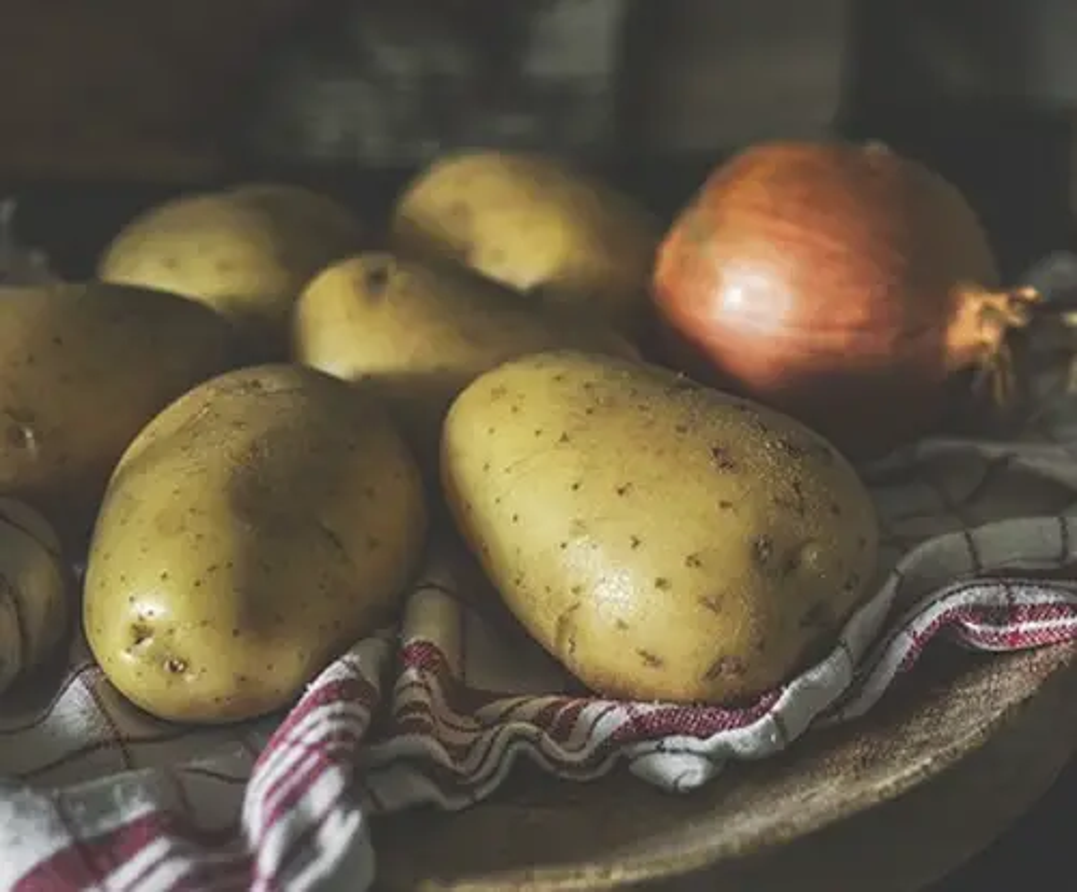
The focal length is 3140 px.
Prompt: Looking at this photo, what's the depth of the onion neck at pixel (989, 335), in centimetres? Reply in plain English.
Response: The z-distance from the camera to the onion neck at pixel (989, 335) is 75.4 centimetres.

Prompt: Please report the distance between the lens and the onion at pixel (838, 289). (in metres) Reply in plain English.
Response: The onion at pixel (838, 289) lies at roughly 0.753 metres from the camera.

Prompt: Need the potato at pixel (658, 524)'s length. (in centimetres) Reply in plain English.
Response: The longest visible dimension of the potato at pixel (658, 524) is 9.4 centimetres.

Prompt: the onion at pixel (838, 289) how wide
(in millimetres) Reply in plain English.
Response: Measured across, the onion at pixel (838, 289) comes to 68 millimetres.

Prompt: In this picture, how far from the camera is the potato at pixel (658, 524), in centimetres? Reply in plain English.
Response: The z-distance from the camera to the potato at pixel (658, 524) is 65.9 centimetres.

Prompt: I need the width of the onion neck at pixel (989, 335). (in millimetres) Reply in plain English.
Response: To fit around the onion neck at pixel (989, 335), the fingers should spread 18 millimetres.

